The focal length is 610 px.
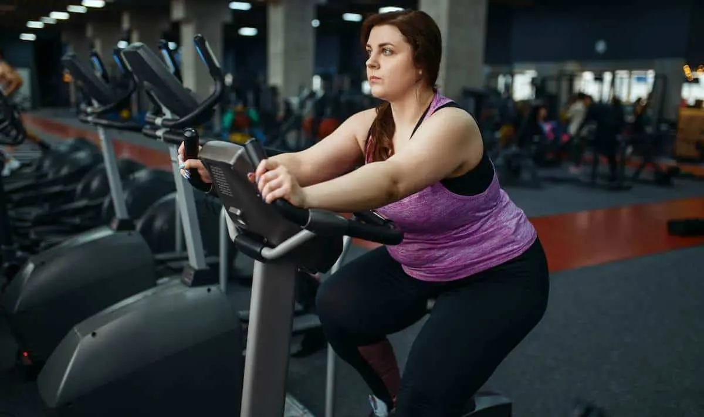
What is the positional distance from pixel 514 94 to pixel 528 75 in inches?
24.8

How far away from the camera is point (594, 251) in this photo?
450cm

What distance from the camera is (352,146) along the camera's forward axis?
5.31ft

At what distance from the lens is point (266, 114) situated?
1041 centimetres

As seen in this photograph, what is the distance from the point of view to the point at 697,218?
5.30 m

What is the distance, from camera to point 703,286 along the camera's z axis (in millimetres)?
3676

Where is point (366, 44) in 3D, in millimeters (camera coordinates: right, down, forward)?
(35, -395, 1467)

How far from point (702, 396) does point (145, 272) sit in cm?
226

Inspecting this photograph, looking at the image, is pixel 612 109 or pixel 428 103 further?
pixel 612 109

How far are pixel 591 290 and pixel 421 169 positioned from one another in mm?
2743

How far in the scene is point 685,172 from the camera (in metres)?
9.41

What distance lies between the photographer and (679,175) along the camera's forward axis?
875cm

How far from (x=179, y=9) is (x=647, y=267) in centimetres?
1363

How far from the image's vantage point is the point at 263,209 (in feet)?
3.86

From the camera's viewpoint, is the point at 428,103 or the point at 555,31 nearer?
the point at 428,103

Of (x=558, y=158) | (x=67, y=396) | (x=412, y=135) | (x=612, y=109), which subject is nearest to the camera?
(x=412, y=135)

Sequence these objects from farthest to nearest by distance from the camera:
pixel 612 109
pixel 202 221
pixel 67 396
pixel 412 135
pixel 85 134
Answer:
pixel 85 134 → pixel 612 109 → pixel 202 221 → pixel 67 396 → pixel 412 135

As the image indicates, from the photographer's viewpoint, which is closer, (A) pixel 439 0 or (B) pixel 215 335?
(B) pixel 215 335

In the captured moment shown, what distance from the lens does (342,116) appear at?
380 inches

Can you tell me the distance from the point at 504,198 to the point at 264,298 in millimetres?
676

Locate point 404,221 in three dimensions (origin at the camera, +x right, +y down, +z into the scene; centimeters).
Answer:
(13, 3, 146)

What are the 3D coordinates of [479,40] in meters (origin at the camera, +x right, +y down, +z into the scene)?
(2.00, -2.65, 9.59)

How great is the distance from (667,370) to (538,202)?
4.27 m
